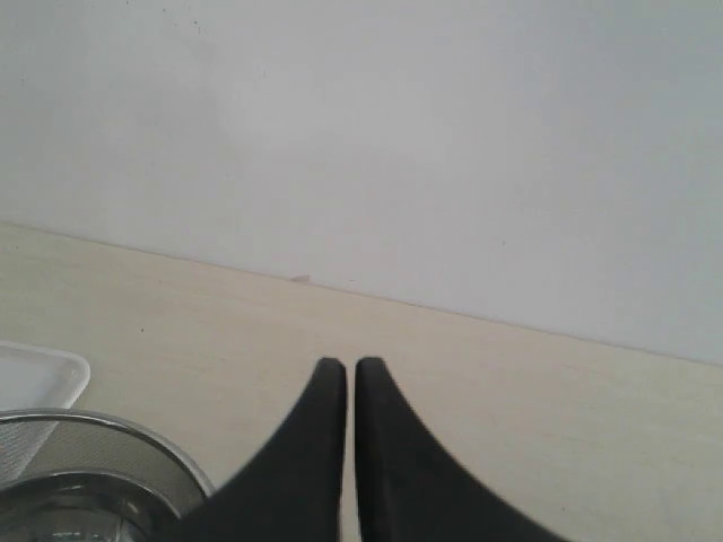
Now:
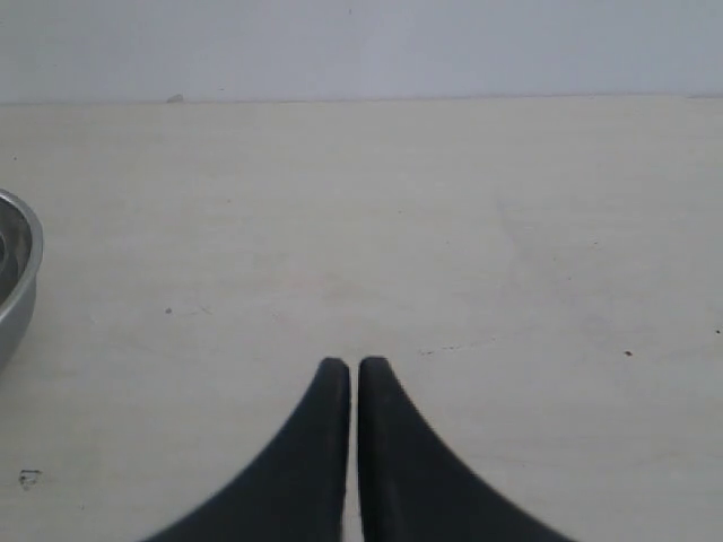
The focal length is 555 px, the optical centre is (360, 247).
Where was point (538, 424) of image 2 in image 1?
out of view
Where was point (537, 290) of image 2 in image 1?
out of view
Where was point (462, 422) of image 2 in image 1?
out of view
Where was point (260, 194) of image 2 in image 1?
hidden
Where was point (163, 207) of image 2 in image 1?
hidden
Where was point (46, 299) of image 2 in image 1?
out of view
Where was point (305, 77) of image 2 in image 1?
[445, 292]
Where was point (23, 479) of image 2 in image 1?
out of view
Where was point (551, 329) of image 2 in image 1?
out of view
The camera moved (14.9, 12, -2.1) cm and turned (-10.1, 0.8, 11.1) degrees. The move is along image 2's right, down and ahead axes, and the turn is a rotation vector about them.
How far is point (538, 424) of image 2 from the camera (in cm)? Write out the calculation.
Same point in image 1: out of view, so can't triangulate
Depth by eye ≈ 30.3 cm
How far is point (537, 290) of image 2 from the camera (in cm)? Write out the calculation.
Same point in image 1: out of view, so can't triangulate
Depth by eye ≈ 39.0 cm
